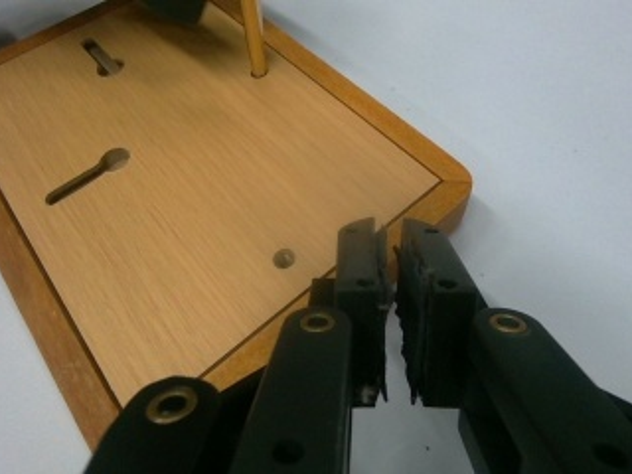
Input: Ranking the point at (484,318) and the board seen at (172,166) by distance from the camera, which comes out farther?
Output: The board seen at (172,166).
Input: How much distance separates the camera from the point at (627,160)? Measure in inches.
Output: 5.7 in.
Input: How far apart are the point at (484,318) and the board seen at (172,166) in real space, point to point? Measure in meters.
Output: 0.106 m.
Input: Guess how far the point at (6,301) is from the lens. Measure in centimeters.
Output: 14.3 cm.
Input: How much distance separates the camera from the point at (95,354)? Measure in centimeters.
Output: 10.9 cm.
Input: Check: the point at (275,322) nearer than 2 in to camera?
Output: Nope.
